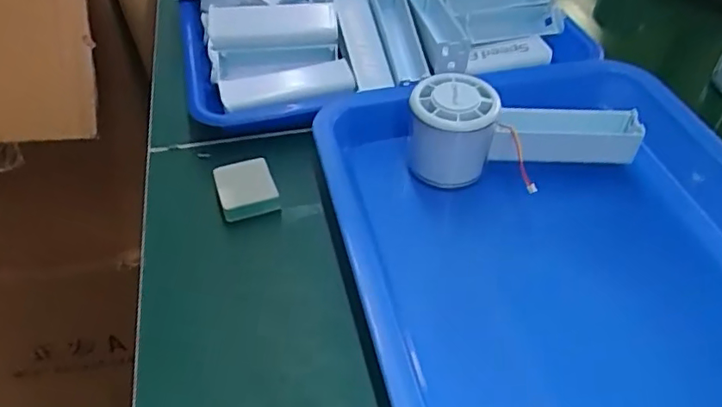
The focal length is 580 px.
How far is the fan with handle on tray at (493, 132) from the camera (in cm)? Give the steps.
Edges: (410, 127), (641, 142)
Real span ~ 15.7 cm
Apparent span = sqrt((641 - 410)**2 + (142 - 127)**2) = 231 px
Depth = focal length * real span / apparent span = 580 * 15.7 / 231 = 39.4 cm
